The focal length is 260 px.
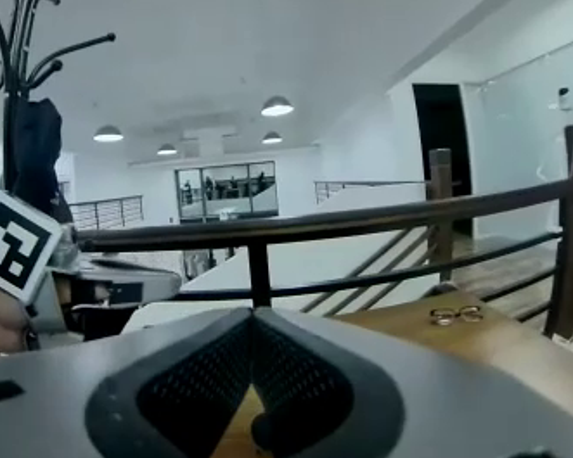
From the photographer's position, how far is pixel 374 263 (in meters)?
2.396

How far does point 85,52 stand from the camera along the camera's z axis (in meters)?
2.790

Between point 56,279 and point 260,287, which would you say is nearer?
point 56,279

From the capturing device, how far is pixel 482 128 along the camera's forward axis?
3.221 metres

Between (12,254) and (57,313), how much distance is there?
57 millimetres

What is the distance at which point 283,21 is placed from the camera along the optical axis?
122.16 inches

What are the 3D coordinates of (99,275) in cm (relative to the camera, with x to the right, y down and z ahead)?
(-15.8, 4.6, 19.3)

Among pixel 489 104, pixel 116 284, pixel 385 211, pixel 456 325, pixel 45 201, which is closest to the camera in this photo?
pixel 116 284

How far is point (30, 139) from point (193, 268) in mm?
8825

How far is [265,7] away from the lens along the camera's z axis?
2747mm

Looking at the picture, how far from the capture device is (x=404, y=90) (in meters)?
3.119

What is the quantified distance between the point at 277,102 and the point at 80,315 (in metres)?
4.090

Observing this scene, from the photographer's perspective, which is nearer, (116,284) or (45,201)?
(116,284)

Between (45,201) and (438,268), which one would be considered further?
(438,268)

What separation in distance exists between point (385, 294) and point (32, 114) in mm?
2652

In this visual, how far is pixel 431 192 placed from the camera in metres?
2.365

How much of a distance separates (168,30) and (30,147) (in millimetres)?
4000

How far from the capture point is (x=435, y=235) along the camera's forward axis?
237.1cm

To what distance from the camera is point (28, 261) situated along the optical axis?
14.1 cm

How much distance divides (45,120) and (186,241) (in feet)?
1.691

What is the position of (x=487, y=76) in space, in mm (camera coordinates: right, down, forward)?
(3013, -2039, 2950)

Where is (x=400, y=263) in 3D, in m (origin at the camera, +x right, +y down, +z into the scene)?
(1.067, 0.341, 2.419)

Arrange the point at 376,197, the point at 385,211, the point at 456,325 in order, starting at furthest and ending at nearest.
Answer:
the point at 376,197 > the point at 385,211 > the point at 456,325
